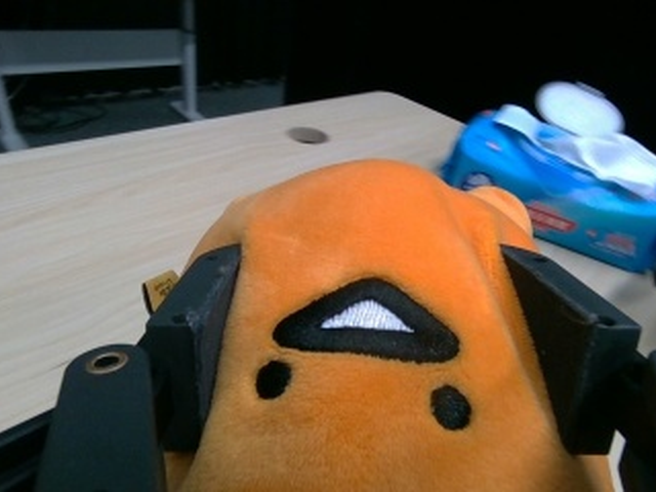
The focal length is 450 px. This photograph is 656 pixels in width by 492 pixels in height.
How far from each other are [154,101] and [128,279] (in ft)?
7.697

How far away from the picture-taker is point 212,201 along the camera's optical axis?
1.263ft

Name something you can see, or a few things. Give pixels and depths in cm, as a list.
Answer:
- orange plush toy (378,267): 8.3 cm

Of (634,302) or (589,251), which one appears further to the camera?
(589,251)

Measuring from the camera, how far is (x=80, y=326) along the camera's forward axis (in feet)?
0.853

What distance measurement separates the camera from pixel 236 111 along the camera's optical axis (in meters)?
2.437

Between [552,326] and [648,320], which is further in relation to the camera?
[648,320]

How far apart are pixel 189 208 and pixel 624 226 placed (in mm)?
368

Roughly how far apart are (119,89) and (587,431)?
2.688 meters

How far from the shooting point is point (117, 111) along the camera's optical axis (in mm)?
2186

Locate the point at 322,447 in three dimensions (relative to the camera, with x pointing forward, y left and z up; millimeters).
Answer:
(67, 1, -31)

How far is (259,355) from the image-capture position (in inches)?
3.05

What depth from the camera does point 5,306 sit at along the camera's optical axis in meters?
0.263

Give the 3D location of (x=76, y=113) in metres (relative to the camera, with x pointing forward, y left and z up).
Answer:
(2.101, 1.190, 0.626)

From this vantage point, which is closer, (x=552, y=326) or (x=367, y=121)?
(x=552, y=326)

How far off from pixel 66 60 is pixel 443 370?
2.154 meters

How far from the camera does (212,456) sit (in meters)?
0.069

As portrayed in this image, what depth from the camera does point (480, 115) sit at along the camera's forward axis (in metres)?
0.446
